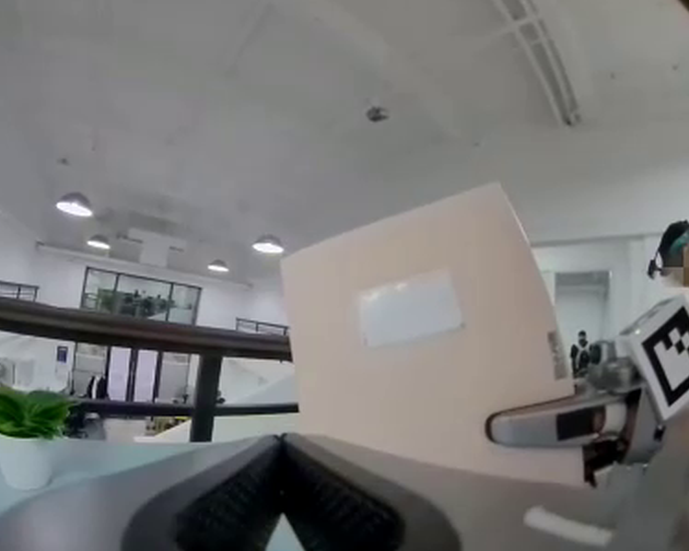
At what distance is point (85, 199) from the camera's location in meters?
2.548

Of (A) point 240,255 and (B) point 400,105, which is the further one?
(A) point 240,255

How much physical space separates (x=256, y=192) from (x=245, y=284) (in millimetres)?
2667

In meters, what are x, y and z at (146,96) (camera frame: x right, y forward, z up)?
(-2.070, 2.335, 2.112)

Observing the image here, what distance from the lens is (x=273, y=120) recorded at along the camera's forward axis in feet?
10.014

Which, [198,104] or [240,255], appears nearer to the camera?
[198,104]

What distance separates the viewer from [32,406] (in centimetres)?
19.2

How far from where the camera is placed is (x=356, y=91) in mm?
2754

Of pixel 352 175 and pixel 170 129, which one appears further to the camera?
pixel 352 175

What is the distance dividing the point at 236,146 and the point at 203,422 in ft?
11.944

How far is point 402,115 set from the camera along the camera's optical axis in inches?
121.40

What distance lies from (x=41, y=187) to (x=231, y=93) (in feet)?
13.032

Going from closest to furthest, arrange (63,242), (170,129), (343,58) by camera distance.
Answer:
(343,58) < (170,129) < (63,242)

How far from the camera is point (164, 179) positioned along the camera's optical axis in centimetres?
372.2

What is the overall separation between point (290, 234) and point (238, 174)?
6.002ft

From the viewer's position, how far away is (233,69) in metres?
2.323

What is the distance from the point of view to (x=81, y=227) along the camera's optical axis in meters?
4.181

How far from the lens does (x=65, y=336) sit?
0.393m

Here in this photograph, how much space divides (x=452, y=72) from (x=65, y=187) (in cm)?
583.9

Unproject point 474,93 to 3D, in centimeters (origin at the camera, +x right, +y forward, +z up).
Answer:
(145.2, 271.1, 191.5)

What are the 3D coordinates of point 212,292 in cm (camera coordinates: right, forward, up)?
(-310.7, 607.4, -36.6)

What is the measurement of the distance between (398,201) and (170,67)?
334.6cm

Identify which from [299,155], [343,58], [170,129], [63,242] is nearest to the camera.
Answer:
[343,58]
